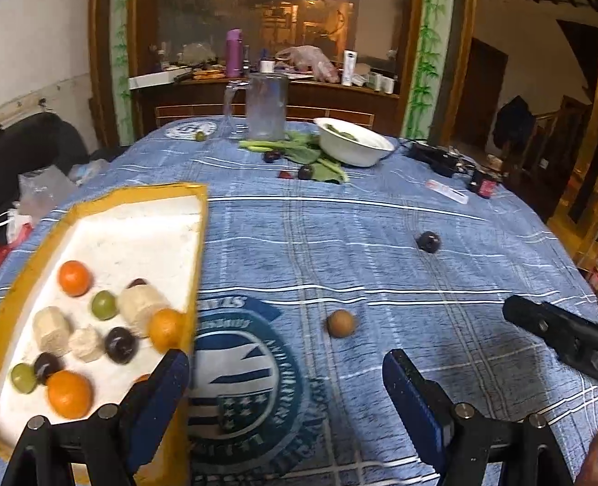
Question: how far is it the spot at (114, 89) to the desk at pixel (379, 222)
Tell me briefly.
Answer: About 1.567 meters apart.

